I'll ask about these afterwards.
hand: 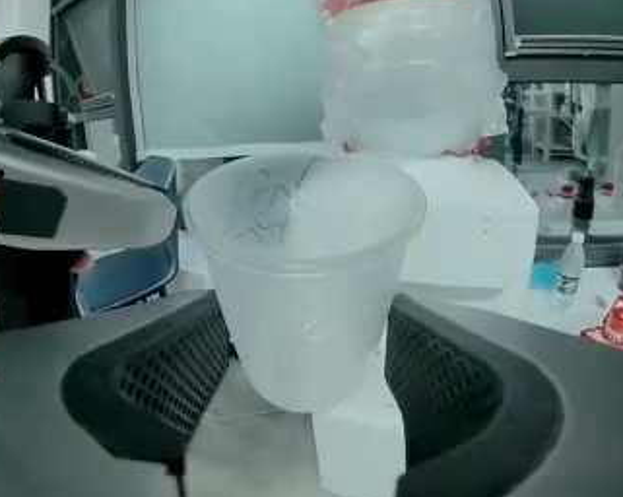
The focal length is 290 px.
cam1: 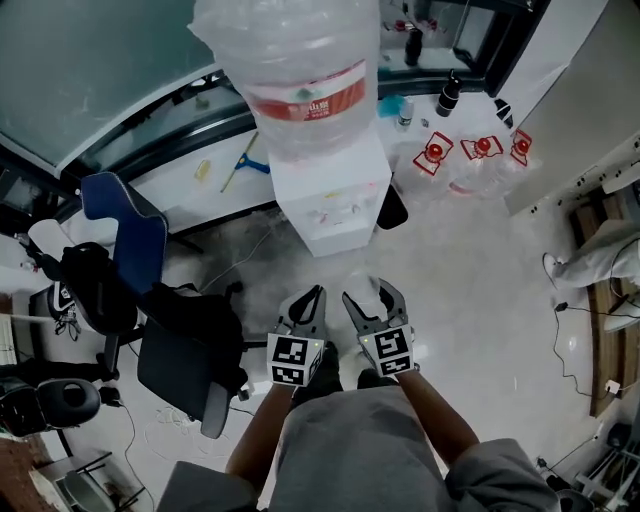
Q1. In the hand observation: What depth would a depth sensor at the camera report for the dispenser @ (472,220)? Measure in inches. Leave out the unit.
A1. 11.5

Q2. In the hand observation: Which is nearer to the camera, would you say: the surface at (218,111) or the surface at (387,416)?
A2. surface at (387,416)

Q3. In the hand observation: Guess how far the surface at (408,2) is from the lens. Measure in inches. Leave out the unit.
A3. 9.4

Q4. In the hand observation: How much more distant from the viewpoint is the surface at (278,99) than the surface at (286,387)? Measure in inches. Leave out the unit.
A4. 36.3

